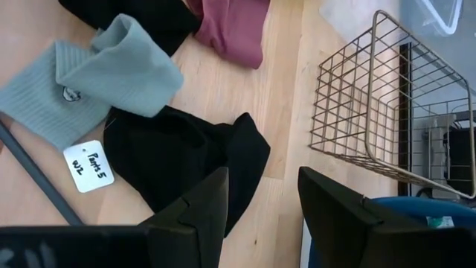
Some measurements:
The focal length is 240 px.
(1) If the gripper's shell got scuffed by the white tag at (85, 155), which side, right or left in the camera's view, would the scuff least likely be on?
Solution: right
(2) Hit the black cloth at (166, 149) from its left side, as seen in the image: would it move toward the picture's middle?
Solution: yes
